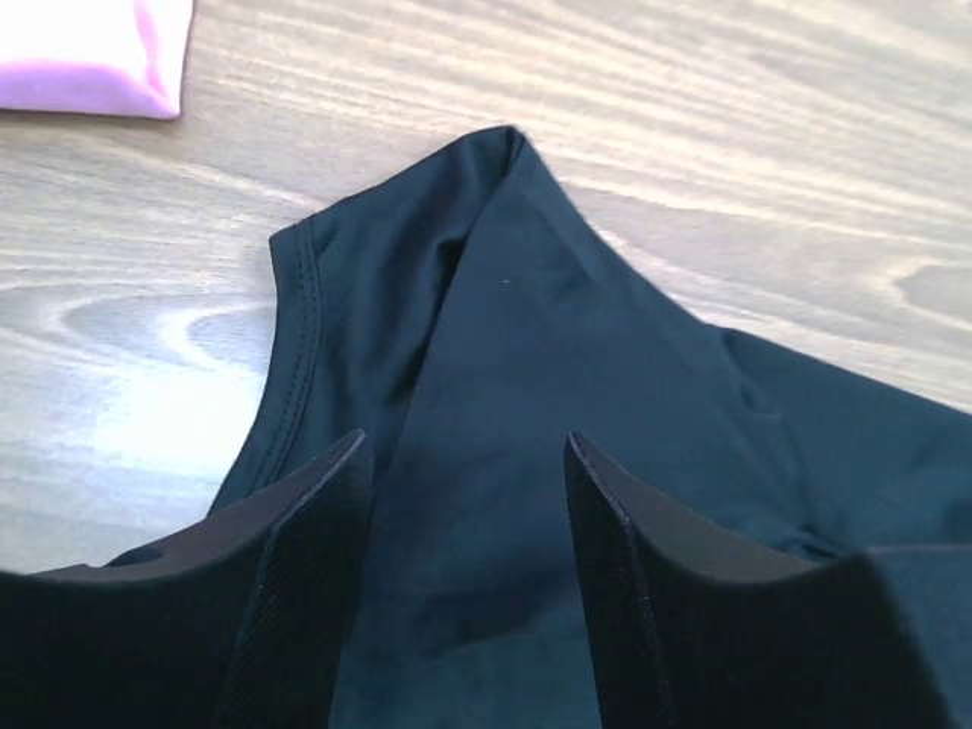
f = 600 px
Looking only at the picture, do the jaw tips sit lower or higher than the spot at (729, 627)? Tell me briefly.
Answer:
In the picture, the jaw tips appear higher than the spot at (729, 627).
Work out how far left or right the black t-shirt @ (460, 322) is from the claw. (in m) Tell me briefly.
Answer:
Something like 0.004 metres to the left.
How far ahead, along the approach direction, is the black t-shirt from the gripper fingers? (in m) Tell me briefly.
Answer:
0.062 metres from the fingertips.
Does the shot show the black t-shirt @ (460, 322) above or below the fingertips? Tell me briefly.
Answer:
In the shot, the black t-shirt @ (460, 322) is above the fingertips.
